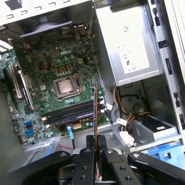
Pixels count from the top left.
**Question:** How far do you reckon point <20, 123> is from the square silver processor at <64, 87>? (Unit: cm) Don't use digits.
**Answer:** fifteen centimetres

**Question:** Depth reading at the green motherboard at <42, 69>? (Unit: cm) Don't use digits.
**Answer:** thirty-eight centimetres

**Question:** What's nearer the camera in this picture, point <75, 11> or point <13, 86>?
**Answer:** point <75, 11>

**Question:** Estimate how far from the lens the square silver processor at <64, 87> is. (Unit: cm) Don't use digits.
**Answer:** thirty-eight centimetres

